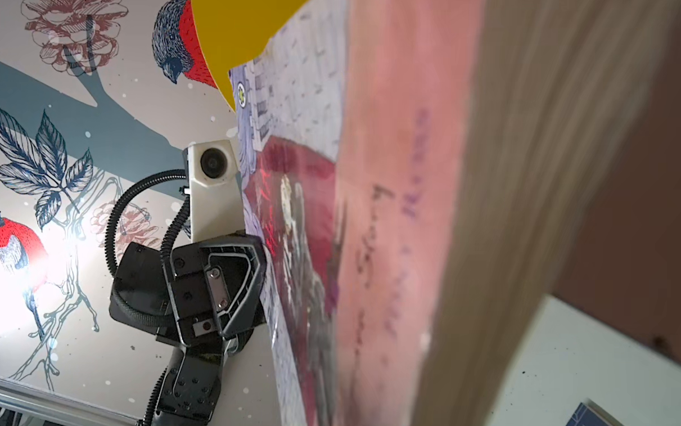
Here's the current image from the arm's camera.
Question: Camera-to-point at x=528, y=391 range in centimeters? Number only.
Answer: 56.0

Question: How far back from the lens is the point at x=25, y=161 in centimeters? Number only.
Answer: 56.8

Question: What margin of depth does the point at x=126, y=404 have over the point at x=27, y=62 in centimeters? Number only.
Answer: 17.4

